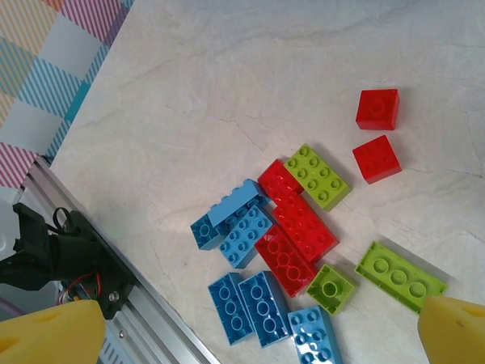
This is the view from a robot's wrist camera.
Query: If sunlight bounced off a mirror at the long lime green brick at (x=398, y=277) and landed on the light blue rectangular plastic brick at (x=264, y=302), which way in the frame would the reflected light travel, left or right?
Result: Left.
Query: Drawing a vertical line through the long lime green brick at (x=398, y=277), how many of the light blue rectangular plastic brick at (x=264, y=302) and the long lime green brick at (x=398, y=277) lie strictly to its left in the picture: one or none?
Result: One.
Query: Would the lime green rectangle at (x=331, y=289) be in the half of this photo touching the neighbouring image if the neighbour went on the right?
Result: Yes.
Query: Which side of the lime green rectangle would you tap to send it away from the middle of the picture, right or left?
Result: Left.
